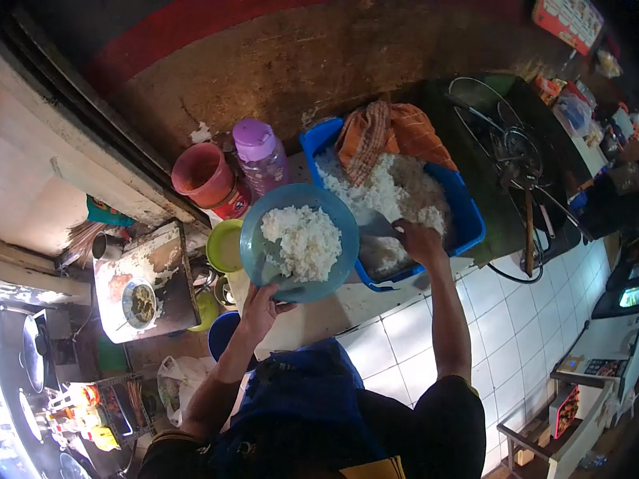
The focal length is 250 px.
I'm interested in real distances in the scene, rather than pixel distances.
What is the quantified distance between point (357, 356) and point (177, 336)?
47.58 inches

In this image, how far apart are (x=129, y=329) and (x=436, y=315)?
0.991m

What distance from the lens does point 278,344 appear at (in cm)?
61.1

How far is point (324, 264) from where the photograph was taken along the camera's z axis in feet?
1.480

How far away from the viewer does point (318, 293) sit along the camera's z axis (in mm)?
457

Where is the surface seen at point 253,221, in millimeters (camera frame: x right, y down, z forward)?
(-126, -36, 461)

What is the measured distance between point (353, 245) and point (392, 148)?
346 mm

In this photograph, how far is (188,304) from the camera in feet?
2.139

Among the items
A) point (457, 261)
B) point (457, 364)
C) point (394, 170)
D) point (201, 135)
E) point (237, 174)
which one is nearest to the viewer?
point (457, 364)

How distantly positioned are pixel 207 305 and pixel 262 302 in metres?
1.040

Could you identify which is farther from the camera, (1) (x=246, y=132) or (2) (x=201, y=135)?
(2) (x=201, y=135)

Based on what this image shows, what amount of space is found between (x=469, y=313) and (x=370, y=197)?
119.9 cm

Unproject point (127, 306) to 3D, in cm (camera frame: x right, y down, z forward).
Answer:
(-64.7, 22.3, 62.0)

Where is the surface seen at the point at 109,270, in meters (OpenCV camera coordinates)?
(-0.837, 0.118, 0.711)

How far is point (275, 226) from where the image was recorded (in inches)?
17.39

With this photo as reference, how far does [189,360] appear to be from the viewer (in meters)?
1.242

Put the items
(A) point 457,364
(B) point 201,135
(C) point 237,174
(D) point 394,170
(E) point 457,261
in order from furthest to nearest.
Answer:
(E) point 457,261 > (D) point 394,170 > (C) point 237,174 > (B) point 201,135 > (A) point 457,364

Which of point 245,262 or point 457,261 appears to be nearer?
point 245,262

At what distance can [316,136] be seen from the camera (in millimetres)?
601

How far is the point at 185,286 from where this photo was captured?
0.663 metres

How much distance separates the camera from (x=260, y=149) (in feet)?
1.544

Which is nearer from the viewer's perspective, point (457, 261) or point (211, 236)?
point (211, 236)

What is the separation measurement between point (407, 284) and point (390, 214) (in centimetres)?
19.2
